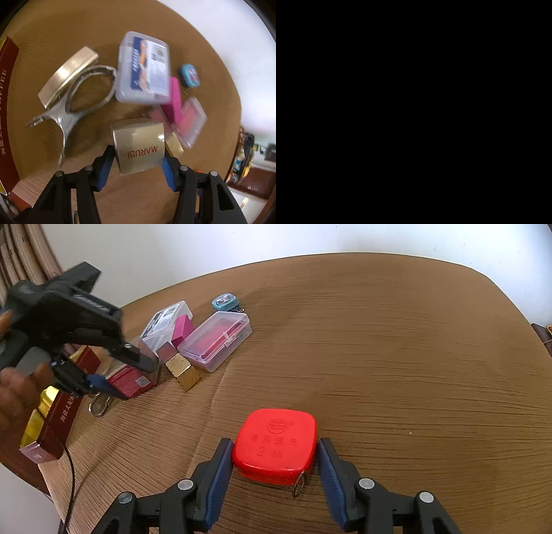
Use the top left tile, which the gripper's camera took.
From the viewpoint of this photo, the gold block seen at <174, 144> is 5 inches away.
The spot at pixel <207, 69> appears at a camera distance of 8 inches.
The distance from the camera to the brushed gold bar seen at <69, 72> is 4 inches.
